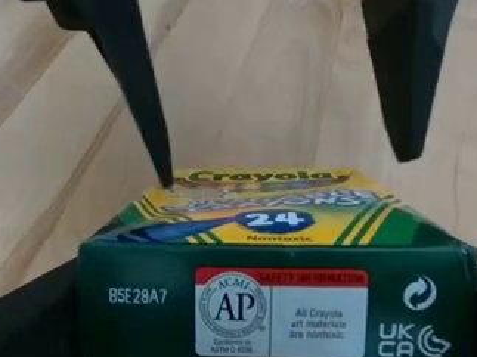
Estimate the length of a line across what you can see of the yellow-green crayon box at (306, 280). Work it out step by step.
True size ≈ 6.5 cm
Opposite edges: (80, 272), (474, 287)
Size in pixels = sqrt((474 - 80)^2 + (287 - 272)^2) = 394 px
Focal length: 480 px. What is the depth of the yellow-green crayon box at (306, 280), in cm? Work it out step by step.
Distance = focal length * true size / size in pixels = 480 * 6.5 / 394 = 7.9 cm
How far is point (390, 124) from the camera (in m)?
0.16
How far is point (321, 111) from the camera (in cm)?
24.1
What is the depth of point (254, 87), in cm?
24.7
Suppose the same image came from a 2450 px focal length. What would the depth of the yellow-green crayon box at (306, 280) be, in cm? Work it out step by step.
Distance = focal length * true size / size in pixels = 2450 * 6.5 / 394 = 40.4 cm
